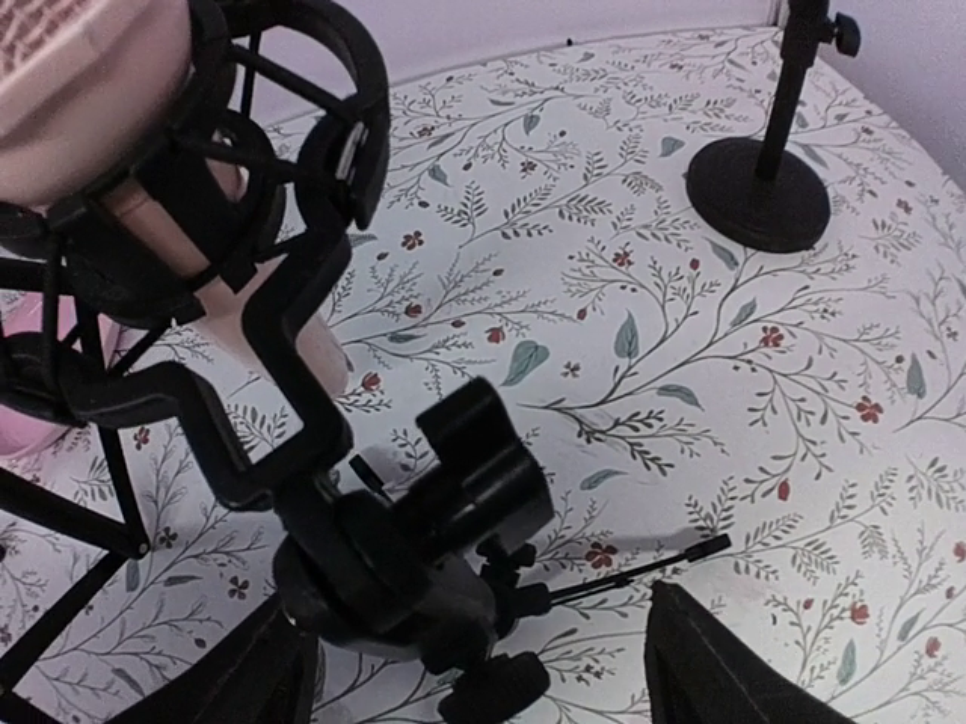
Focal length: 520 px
<question>Sideways adjustment for the round stand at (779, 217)?</question>
<answer>right: 8.0 inches</answer>
<question>Vertically, in the tool's frame, how far is it from the tool tip's line to the round stand?</question>
<answer>up: 1.7 inches</answer>
<question>How far in front of the tool tip does the round stand sit along the gripper's pointing direction, ignoring sideways offset?</question>
<answer>9.8 inches</answer>
